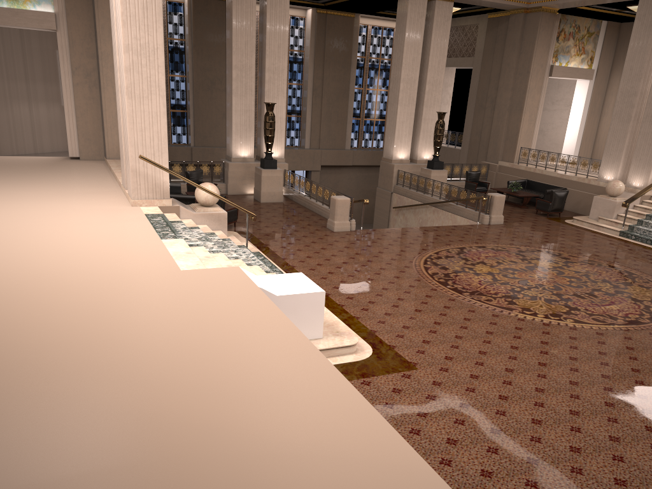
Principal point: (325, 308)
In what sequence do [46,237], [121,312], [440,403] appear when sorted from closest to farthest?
[121,312] < [440,403] < [46,237]

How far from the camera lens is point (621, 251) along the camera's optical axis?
45.2 ft

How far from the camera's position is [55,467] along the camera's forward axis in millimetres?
3473

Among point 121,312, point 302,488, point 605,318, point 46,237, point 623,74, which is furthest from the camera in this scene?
point 623,74

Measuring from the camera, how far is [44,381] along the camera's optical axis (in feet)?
14.5

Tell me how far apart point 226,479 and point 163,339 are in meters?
2.16

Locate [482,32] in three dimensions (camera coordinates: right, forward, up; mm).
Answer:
(6159, 22014, 10835)

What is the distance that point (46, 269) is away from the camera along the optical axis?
690cm

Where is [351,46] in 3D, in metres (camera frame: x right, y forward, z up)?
(1.13, 24.51, 11.45)

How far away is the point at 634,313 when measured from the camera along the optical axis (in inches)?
380

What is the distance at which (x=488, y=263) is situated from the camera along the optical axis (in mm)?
12044

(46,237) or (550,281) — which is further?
(550,281)

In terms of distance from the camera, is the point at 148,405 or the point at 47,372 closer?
the point at 148,405

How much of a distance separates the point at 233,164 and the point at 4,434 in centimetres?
1451

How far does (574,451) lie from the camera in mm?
5666

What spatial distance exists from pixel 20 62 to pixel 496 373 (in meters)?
21.2

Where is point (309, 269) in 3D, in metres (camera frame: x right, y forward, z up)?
(-0.33, 10.83, 0.77)

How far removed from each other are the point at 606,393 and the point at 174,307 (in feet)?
17.2

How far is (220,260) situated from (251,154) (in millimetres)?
9921

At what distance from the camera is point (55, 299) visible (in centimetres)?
602

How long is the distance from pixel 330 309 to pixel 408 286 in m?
1.96

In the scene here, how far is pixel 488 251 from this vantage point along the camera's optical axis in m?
13.0

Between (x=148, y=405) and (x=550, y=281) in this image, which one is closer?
(x=148, y=405)
